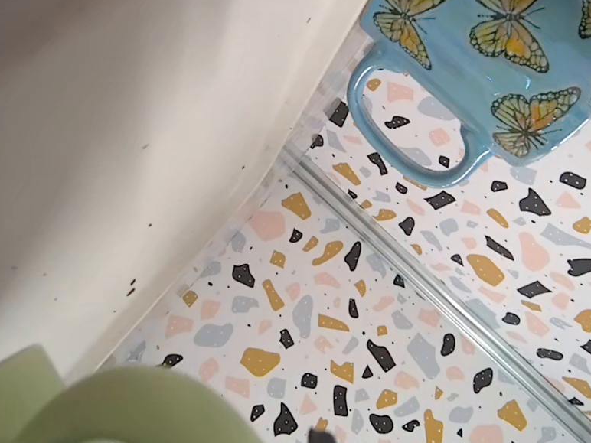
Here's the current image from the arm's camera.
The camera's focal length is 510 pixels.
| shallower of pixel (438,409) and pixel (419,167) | pixel (419,167) |
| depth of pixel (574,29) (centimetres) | 21.9 |
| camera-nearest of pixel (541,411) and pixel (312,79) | pixel (312,79) |
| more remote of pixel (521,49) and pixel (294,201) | pixel (294,201) |
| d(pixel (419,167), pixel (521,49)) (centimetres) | 8.8 |
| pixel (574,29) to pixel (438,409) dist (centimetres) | 79.0 |
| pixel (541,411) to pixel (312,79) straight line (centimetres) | 92.0 |
